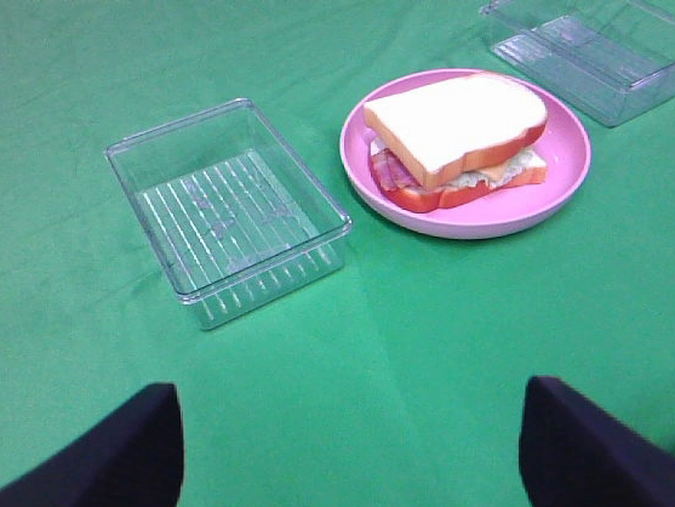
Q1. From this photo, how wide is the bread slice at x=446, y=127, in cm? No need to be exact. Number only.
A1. 14

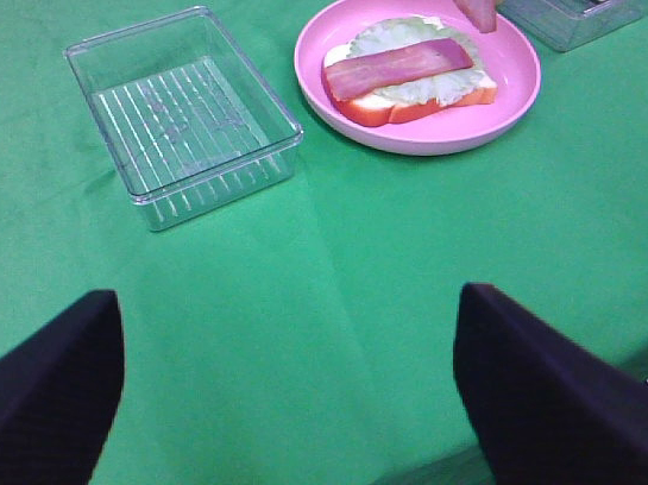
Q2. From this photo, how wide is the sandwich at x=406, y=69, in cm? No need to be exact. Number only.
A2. 14

